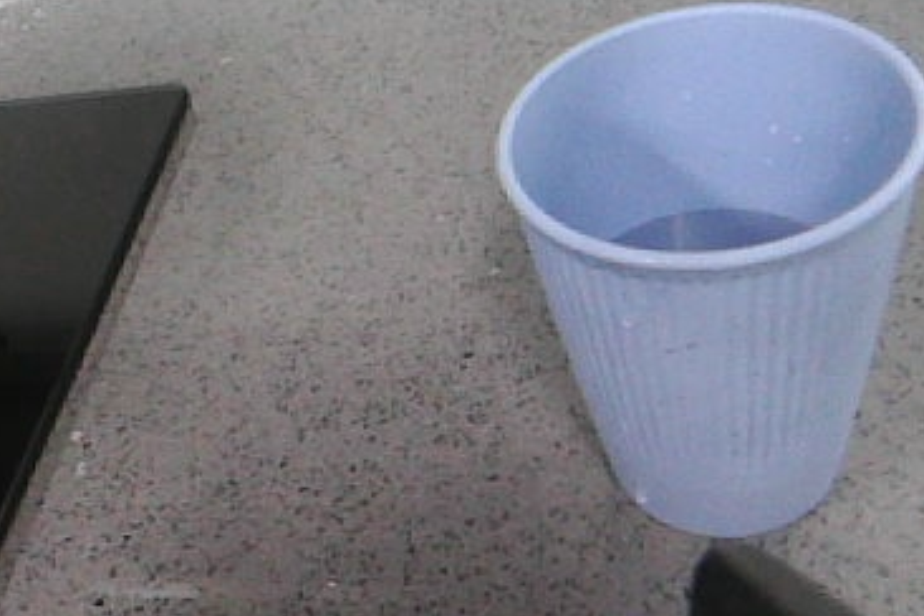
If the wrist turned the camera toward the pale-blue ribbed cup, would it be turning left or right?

Right.

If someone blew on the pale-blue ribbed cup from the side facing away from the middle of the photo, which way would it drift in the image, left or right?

Left.

